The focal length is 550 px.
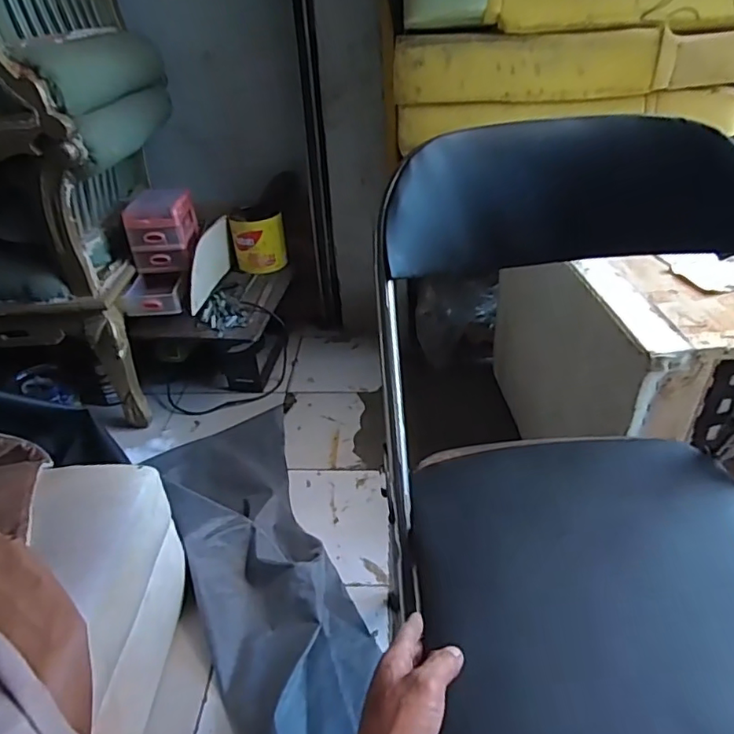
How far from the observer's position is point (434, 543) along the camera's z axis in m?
0.587

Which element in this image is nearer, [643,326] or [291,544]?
[643,326]

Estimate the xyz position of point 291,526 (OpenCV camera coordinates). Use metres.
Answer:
(-0.155, 0.325, 1.117)

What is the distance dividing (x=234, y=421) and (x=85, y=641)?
77.6 cm

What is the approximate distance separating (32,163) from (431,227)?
89.2cm

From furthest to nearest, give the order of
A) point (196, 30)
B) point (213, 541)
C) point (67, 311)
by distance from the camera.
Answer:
point (196, 30), point (67, 311), point (213, 541)

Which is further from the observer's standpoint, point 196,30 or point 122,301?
point 196,30

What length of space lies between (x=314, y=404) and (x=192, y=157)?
30.58 inches

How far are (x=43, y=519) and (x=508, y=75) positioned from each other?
1192mm

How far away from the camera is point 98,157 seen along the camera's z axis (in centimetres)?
108.6

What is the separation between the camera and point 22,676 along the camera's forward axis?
1.990ft

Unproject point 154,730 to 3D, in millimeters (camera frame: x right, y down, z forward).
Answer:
(-322, 551, 829)

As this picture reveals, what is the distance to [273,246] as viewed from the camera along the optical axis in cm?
155.8

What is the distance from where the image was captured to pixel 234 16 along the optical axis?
1426mm

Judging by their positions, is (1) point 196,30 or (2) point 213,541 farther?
(1) point 196,30

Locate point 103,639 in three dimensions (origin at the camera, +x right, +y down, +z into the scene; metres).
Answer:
(-0.339, 0.351, 0.704)

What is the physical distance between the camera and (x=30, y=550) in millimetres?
742

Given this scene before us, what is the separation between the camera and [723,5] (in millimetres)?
1060

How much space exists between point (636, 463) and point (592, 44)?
0.895 m

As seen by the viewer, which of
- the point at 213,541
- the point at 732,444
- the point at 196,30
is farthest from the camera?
the point at 196,30

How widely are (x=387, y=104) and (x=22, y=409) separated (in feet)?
3.363

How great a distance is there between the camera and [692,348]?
2.438 feet

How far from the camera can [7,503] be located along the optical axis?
818mm
